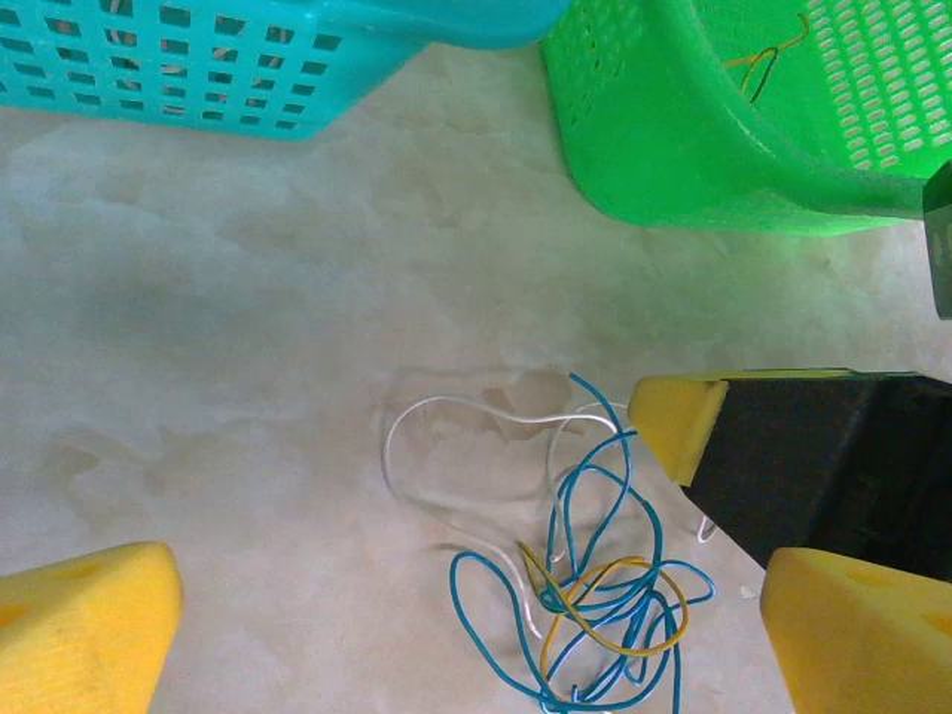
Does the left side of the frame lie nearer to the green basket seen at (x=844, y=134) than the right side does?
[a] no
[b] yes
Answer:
a
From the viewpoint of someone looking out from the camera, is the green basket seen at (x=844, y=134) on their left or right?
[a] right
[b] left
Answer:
a
